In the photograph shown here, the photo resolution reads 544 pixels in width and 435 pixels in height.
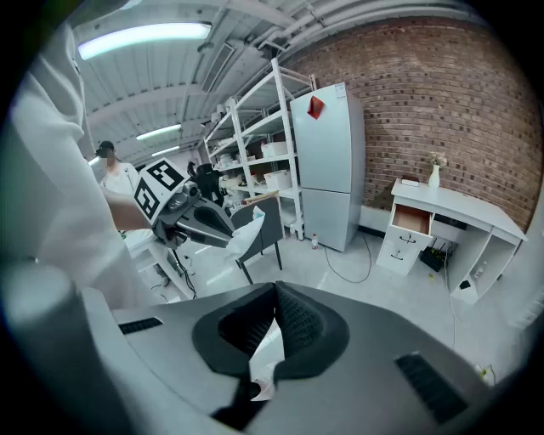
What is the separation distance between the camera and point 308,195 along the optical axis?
1.360 m

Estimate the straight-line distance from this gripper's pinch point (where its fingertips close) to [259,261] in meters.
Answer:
1.504

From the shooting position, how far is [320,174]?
3.765 feet

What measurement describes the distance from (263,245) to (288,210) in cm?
113.1

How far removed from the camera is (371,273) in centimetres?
102.9

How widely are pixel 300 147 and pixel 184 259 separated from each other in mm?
2204

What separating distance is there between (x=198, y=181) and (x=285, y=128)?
1.742m

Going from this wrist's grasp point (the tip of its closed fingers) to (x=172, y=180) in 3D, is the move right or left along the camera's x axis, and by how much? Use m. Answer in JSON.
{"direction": "left", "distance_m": 0.162}

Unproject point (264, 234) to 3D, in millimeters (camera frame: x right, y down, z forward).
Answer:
(-55, 126, 935)

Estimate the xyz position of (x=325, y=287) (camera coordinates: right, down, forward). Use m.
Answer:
(0.486, 0.650, 1.045)

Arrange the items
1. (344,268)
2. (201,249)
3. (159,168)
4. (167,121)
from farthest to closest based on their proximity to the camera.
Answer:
(167,121), (201,249), (344,268), (159,168)

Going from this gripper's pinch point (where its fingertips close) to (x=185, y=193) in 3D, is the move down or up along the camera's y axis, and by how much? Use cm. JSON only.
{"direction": "up", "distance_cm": 9.6}

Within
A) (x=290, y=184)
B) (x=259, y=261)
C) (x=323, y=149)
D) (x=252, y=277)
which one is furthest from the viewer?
(x=290, y=184)

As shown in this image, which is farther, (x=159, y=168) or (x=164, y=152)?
(x=164, y=152)

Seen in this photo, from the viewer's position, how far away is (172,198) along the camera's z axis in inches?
7.30

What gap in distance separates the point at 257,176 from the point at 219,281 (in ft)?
5.893

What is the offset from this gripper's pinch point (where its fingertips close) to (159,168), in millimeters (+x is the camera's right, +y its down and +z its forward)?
(-182, -134, 60)

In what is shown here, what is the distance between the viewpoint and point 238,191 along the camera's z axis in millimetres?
2903

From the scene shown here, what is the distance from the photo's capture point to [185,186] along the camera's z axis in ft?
0.666

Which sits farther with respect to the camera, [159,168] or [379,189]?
[379,189]

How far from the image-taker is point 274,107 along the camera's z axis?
1720mm

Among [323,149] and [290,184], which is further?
[290,184]

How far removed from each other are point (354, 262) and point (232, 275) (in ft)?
4.525

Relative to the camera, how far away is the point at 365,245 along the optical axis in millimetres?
1366

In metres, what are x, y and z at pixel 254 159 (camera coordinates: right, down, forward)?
(-0.295, -0.966, 2.031)

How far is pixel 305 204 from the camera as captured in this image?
145.0 centimetres

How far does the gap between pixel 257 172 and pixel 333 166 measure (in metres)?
1.833
